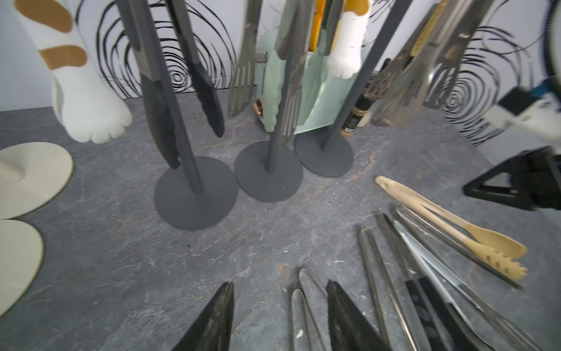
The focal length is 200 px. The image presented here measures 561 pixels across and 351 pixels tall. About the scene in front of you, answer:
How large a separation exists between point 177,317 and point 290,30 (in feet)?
1.099

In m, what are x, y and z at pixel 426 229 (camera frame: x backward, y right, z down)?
(-0.389, 0.294, 0.096)

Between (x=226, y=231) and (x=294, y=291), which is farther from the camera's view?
(x=226, y=231)

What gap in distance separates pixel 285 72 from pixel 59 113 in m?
0.175

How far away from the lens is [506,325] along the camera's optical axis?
314 mm

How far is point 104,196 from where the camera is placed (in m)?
0.326

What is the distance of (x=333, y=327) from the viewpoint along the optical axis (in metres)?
0.083

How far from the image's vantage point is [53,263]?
27.0cm

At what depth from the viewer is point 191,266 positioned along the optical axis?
294 millimetres

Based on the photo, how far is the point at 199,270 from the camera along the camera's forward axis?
0.960ft

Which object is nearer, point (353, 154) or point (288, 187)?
point (288, 187)

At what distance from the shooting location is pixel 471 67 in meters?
0.566

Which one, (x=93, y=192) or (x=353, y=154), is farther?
(x=353, y=154)

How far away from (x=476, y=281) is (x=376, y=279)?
0.195 m

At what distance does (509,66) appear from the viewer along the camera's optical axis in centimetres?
50.0

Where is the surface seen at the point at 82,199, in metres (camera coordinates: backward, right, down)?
(-0.319, -0.319, 0.033)

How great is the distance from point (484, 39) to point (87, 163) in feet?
3.194
